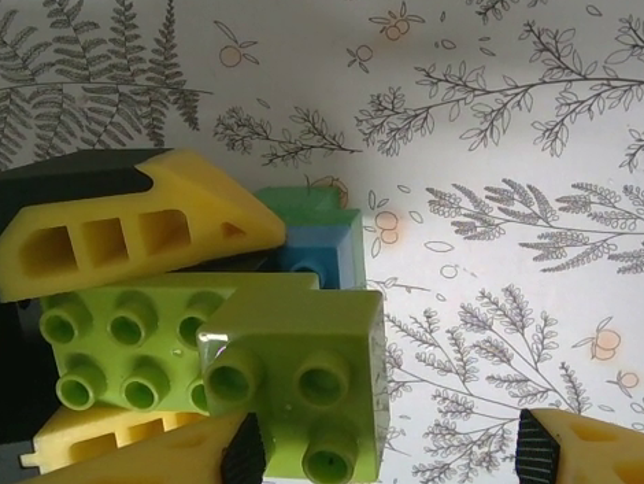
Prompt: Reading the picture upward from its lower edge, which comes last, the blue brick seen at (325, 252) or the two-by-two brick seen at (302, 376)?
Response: The blue brick.

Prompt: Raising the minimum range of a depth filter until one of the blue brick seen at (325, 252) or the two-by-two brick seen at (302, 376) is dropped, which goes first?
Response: The two-by-two brick.

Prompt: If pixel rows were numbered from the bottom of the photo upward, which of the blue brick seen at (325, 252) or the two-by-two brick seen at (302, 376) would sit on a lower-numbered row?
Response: The two-by-two brick.

